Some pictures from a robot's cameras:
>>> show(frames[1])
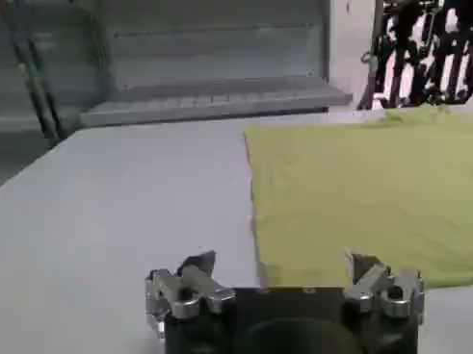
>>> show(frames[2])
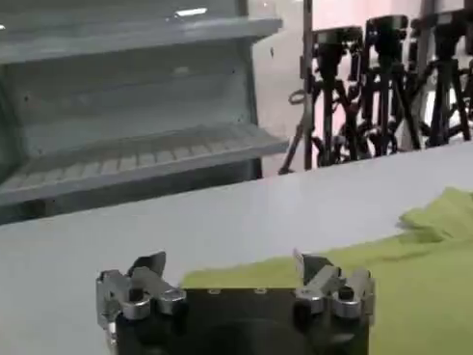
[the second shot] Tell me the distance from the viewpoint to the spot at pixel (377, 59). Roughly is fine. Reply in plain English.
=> Estimated at 1289 mm.
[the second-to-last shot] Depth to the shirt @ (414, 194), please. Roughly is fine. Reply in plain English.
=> I'd estimate 353 mm.
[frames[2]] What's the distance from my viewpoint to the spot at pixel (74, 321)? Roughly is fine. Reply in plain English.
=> Its depth is about 294 mm.
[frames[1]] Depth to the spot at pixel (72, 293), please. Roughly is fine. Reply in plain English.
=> Approximately 262 mm.
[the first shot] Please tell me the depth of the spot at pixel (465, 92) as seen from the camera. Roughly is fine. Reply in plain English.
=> The camera is 1319 mm from the spot at pixel (465, 92).
